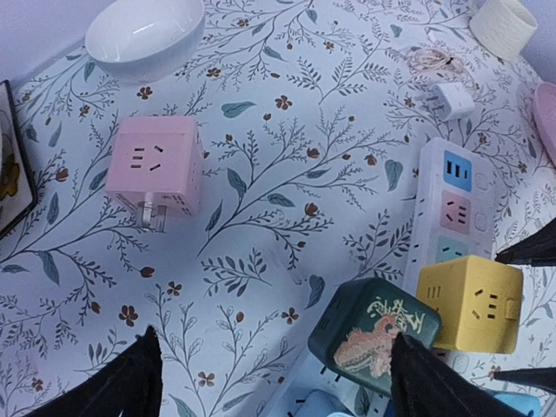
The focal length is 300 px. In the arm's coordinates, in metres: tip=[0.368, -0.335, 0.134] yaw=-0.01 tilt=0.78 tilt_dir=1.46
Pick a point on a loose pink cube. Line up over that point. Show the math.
Loose pink cube: at (155, 165)
Going straight down, the gripper lands at: (260, 326)
Offset right in the picture ≈ -0.074 m
Offset up in the picture ≈ 0.102 m
Picture right, in the arm's axes = (cos(yaw), sin(yaw)) = (cos(-0.01), sin(-0.01)) = (1.000, -0.010)
Picture up, in the arm's axes = (-sin(yaw), cos(yaw)) = (0.010, 1.000)
Move = offset right × picture right + offset up × picture up = -0.074 × (1.000, -0.010) + 0.102 × (0.010, 1.000) = (-0.073, 0.103) m
Goal = tip + move = (0.368, -0.335) + (-0.073, 0.103) = (0.295, -0.232) m
Distance to move = √((-0.073)² + 0.103²) = 0.126 m
Already lined up (within 0.02 m)? 0.126 ≥ 0.02, so no
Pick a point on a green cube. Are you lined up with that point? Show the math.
Green cube: at (375, 334)
Going straight down, the gripper lands at: (260, 326)
Offset right in the picture ≈ 0.056 m
Offset up in the picture ≈ 0.001 m
Picture right, in the arm's axes = (cos(yaw), sin(yaw)) = (cos(-0.01), sin(-0.01)) = (1.000, -0.010)
Picture up, in the arm's axes = (-sin(yaw), cos(yaw)) = (0.010, 1.000)
Move = offset right × picture right + offset up × picture up = 0.056 × (1.000, -0.010) + 0.001 × (0.010, 1.000) = (0.056, 0.000) m
Goal = tip + move = (0.368, -0.335) + (0.056, 0.000) = (0.424, -0.335) m
Distance to move = √(0.056² + 0.000²) = 0.056 m
Lined up (within 0.02 m)? 0.056 ≥ 0.02, so no
